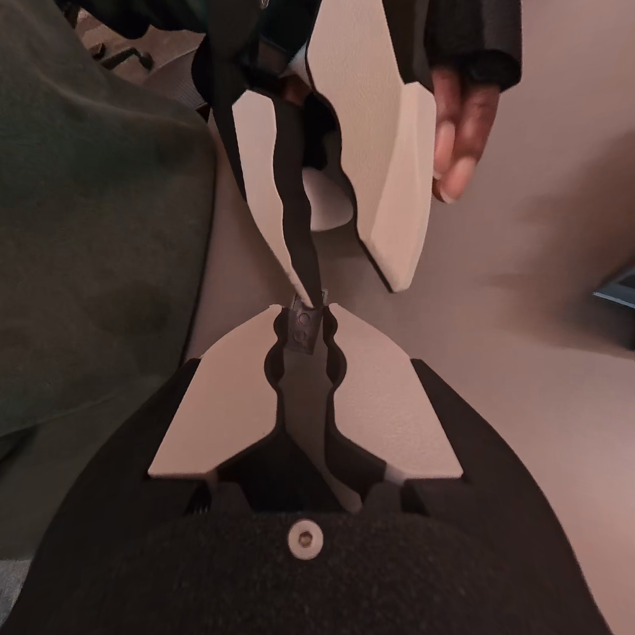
[request] Let me check the distance from the small dark studded brick at pixel (302, 332) to the counter at pixel (529, 241).
A: 12.9 centimetres B: 18.6 centimetres
[reply] A: 12.9 centimetres
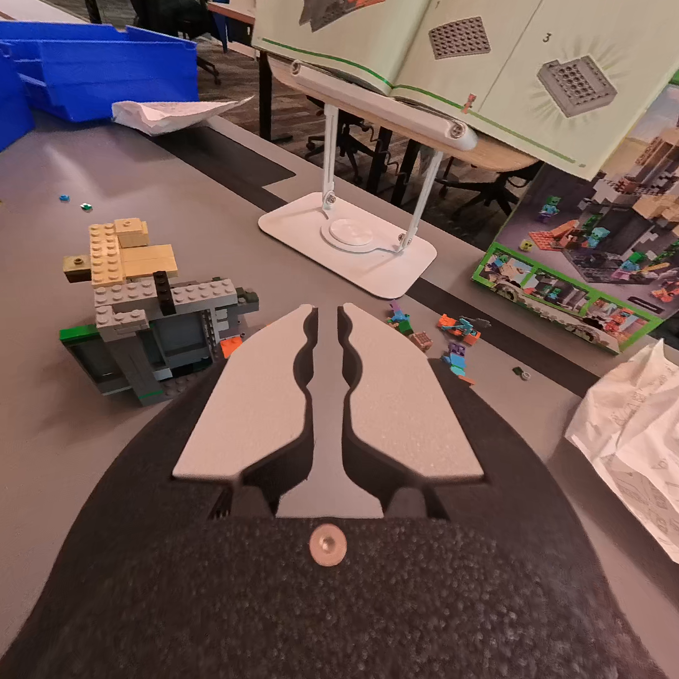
[request] Let me check the distance from the grey table at pixel (40, 458) to the set box at pixel (597, 258).
A: 30.1 centimetres B: 52.4 centimetres
[reply] B: 52.4 centimetres
